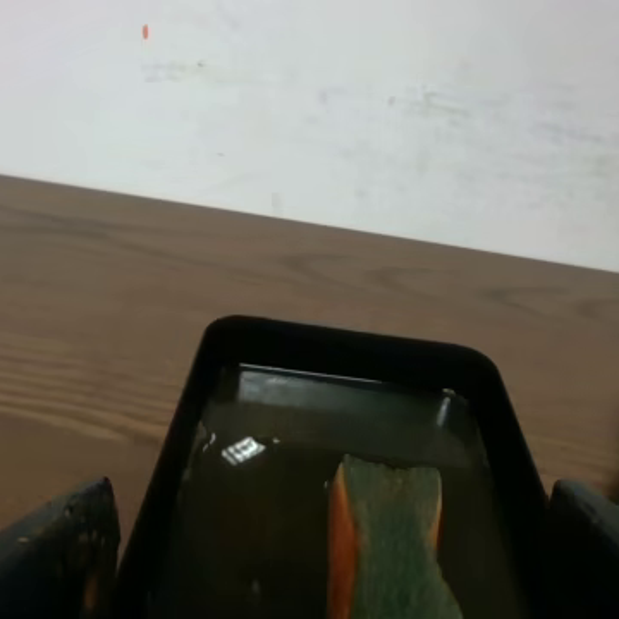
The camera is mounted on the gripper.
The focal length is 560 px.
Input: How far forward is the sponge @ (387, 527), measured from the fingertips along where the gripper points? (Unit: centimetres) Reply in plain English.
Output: The approach depth from the fingertips to the sponge @ (387, 527) is about 11.3 centimetres.
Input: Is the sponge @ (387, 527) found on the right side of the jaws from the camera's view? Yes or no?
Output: yes
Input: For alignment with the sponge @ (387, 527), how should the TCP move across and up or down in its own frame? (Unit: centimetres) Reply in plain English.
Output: To line the gripper up with the sponge @ (387, 527) in its own frame, it should move 2.6 centimetres to the right and 12.7 centimetres down.
